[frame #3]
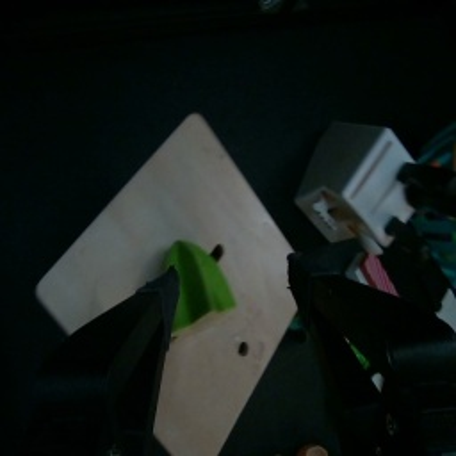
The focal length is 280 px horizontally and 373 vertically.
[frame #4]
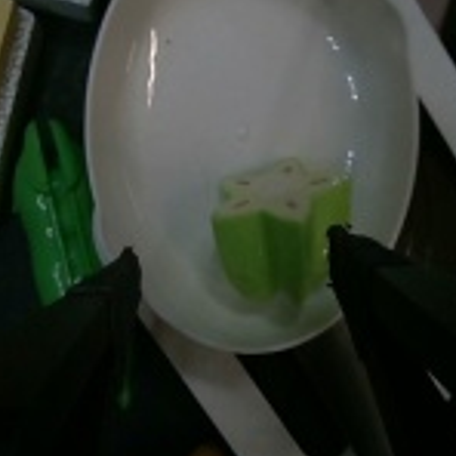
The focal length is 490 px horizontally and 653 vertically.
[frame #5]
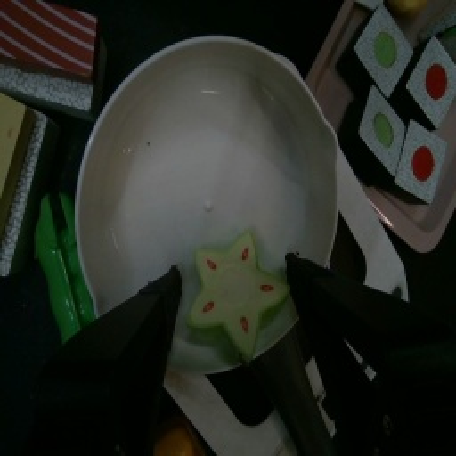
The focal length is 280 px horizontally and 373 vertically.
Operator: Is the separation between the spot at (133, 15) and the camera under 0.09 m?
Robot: No.
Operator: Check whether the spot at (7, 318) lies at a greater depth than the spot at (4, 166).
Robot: Yes.
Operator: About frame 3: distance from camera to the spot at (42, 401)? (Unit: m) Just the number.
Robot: 0.068
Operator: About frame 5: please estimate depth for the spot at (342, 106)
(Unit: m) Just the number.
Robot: 0.203
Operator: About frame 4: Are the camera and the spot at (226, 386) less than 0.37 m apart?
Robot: Yes.
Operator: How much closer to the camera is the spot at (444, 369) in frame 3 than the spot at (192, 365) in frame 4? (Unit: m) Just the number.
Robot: 0.119
